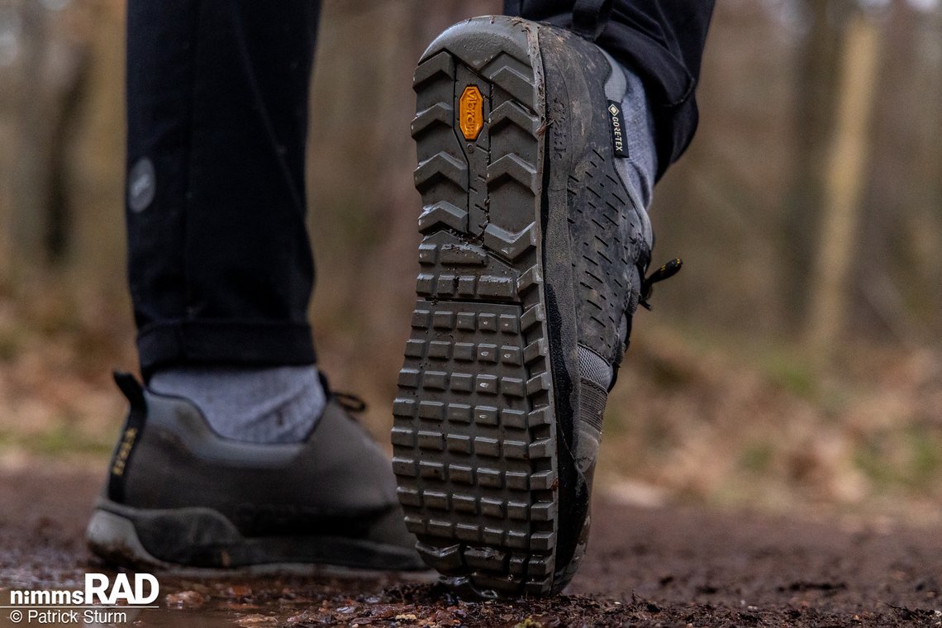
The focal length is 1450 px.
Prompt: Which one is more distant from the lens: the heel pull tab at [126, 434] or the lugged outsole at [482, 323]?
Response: The heel pull tab.

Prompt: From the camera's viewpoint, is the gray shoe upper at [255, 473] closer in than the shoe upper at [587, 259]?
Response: No.

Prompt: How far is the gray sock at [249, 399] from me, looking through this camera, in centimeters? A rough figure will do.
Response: About 82cm.

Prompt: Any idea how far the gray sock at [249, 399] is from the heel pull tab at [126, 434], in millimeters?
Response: About 72mm.

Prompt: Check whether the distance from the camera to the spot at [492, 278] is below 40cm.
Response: No.

